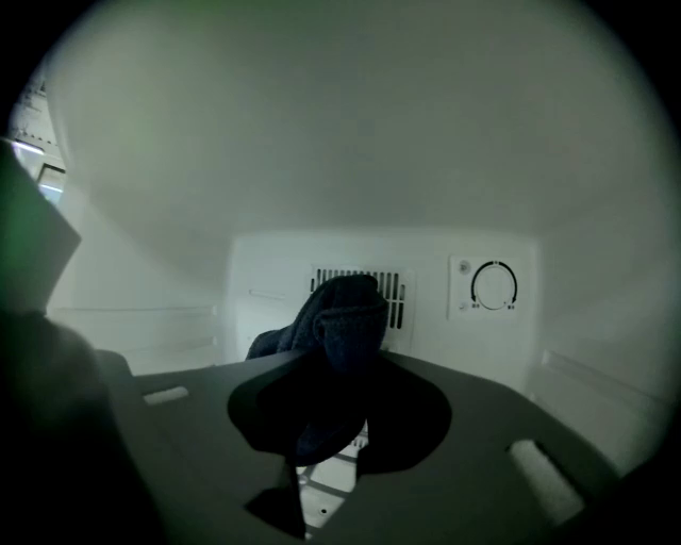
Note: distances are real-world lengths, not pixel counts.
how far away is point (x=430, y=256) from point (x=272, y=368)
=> Roughly 132 mm
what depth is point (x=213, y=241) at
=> Roughly 166 mm
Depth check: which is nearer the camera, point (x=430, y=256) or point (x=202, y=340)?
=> Point (x=430, y=256)
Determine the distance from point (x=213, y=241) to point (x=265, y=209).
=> Roughly 110 mm
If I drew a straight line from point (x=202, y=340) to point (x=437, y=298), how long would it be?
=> Roughly 261 mm
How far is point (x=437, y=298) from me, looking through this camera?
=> Roughly 117 mm
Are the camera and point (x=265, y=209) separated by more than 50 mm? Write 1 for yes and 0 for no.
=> 1
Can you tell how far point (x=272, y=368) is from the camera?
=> Roughly 66 mm
